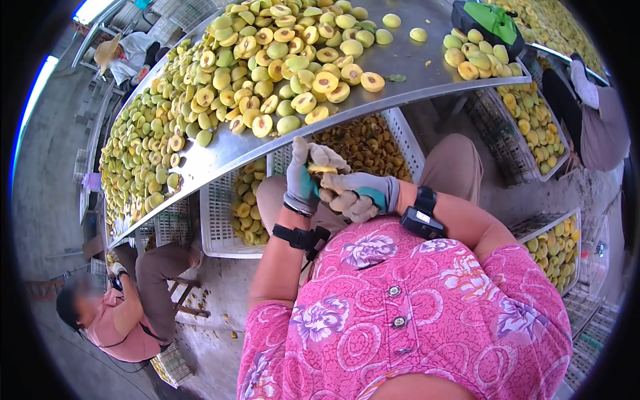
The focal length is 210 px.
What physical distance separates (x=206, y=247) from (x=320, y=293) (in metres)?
0.679

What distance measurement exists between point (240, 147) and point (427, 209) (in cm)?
50.5

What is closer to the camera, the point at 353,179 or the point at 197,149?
the point at 353,179

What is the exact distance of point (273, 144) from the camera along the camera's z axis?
456 millimetres

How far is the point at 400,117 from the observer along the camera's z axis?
1.865 ft

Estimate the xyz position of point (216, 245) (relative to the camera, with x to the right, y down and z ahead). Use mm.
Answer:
(-468, 177, 782)

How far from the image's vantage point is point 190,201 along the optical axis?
3.631 ft

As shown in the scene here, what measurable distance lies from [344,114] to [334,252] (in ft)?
0.940

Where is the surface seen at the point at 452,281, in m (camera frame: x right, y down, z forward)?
(0.137, 0.083, 0.180)

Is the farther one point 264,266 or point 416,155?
point 416,155

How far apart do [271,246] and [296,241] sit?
1.87 inches

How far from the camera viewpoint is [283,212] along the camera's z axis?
0.387 m

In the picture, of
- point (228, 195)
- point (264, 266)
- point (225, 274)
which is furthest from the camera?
point (225, 274)

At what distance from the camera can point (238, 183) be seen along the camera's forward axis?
35.68 inches

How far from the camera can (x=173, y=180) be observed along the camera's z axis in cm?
58.6

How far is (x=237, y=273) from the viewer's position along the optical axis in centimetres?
98.7

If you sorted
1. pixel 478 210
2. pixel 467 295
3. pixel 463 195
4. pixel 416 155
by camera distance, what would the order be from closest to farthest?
pixel 467 295, pixel 478 210, pixel 463 195, pixel 416 155

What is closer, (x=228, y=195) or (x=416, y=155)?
(x=416, y=155)

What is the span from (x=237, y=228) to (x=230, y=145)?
46.4cm

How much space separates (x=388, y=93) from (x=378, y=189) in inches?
11.89

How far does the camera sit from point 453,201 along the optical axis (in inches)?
11.62

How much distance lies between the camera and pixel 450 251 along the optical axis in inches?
8.83

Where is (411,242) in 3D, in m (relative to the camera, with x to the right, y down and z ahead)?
(0.133, 0.060, 0.294)
